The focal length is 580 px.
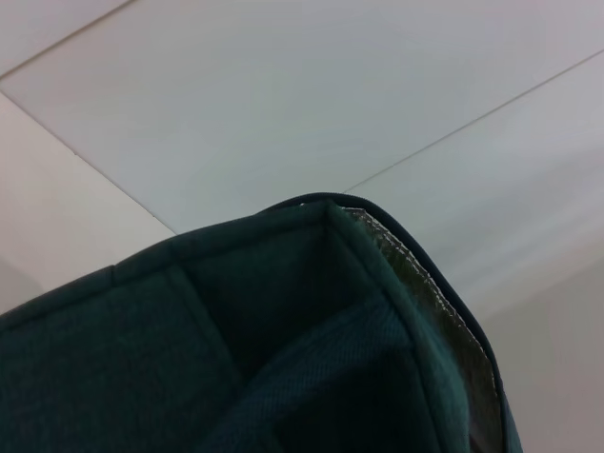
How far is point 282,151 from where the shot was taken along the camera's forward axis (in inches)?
22.96

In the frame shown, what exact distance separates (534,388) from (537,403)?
0.129ft

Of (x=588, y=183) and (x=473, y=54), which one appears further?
(x=588, y=183)

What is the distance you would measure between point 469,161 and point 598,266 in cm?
105.4

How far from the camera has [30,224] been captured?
0.360 meters

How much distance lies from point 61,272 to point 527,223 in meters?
0.905

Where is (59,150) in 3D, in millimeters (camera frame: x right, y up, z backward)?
(-188, 59, -453)

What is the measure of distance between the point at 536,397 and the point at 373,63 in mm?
1327

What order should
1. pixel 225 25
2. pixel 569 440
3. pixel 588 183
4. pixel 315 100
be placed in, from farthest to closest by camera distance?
pixel 569 440, pixel 588 183, pixel 315 100, pixel 225 25

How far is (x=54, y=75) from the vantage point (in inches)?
16.02

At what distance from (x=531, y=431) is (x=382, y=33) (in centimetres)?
137.2

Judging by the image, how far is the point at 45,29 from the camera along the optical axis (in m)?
0.376

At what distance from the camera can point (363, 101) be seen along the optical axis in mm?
570

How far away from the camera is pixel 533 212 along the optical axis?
3.406 feet

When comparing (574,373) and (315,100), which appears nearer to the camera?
(315,100)

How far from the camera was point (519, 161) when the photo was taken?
835 mm

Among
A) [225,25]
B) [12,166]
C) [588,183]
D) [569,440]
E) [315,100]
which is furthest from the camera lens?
[569,440]

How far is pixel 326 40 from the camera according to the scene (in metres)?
0.483

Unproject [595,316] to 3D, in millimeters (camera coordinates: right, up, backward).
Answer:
(790, -243, -1584)

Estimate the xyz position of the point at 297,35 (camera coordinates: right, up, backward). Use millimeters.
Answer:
(-3, 152, -465)

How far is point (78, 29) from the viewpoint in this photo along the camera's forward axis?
385mm

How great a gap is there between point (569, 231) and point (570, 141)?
0.437 m

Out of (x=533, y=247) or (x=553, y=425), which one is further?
(x=553, y=425)
